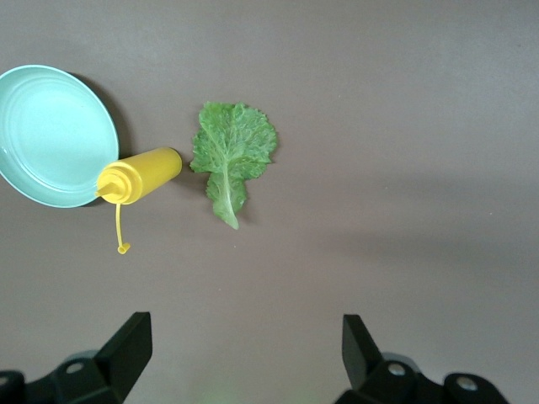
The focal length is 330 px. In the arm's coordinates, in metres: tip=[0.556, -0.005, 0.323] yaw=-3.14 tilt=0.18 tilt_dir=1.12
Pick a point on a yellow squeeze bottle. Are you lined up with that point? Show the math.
Yellow squeeze bottle: pixel (128, 178)
Where the gripper would land: (279, 183)
Gap right in the picture ~ -0.149 m
Gap up in the picture ~ 0.036 m
Picture right, in the arm's axes = (cos(yaw), sin(yaw)) = (cos(-3.14), sin(-3.14)) = (-1.000, -0.002)
Picture up, in the arm's axes = (-sin(yaw), cos(yaw)) = (0.002, -1.000)
Move = gap right * picture right + gap up * picture up = -0.149 * (-1.000, -0.002) + 0.036 * (0.002, -1.000) = (0.149, -0.036) m
New position = tip + move = (0.556, -0.005) + (0.149, -0.036) = (0.705, -0.041) m
Length of the move = sqrt(0.149**2 + (-0.036)**2) = 0.153 m
Lined up (within 0.02 m)? 0.153 >= 0.02, so no
